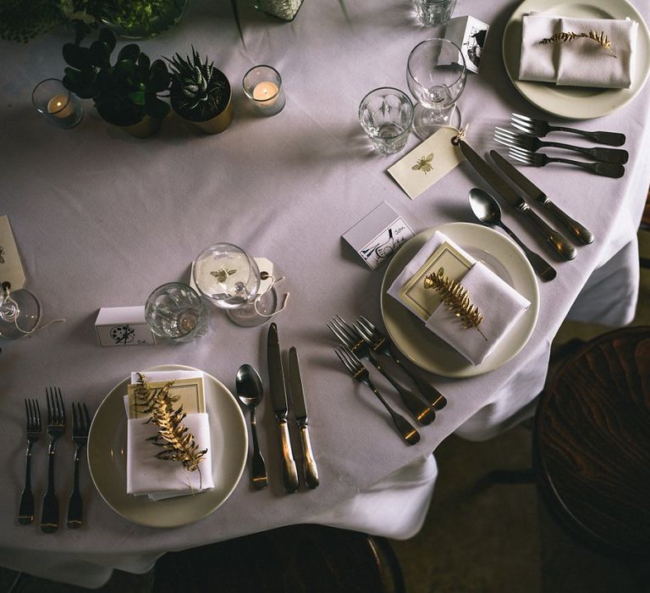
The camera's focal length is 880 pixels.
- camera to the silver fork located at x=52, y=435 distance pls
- 128.5 centimeters, roughly.
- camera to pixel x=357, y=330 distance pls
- 127.6 centimeters, roughly.
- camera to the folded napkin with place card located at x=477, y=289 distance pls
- 122.1 centimeters, roughly.
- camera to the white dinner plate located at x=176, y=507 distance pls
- 122.3 centimeters, roughly.
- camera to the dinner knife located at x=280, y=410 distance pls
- 125.5 centimeters, roughly.
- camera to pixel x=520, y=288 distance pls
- 125.0 centimeters, roughly.
